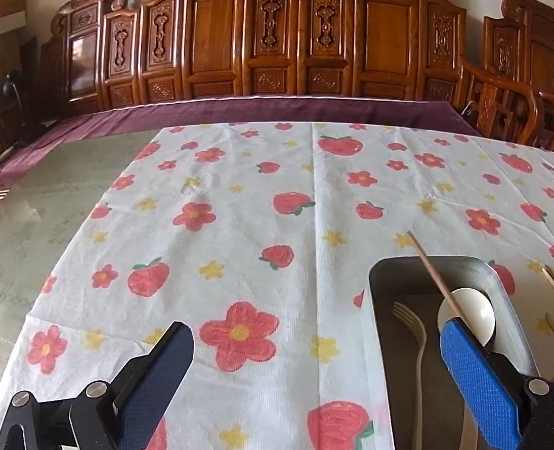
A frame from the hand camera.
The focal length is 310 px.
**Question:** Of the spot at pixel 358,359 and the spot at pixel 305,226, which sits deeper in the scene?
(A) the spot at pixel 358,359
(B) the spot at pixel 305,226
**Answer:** (B) the spot at pixel 305,226

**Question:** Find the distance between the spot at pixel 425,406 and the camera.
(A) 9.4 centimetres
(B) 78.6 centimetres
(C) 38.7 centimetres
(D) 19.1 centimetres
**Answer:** (D) 19.1 centimetres

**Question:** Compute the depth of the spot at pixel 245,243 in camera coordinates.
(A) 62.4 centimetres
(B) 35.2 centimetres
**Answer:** (B) 35.2 centimetres

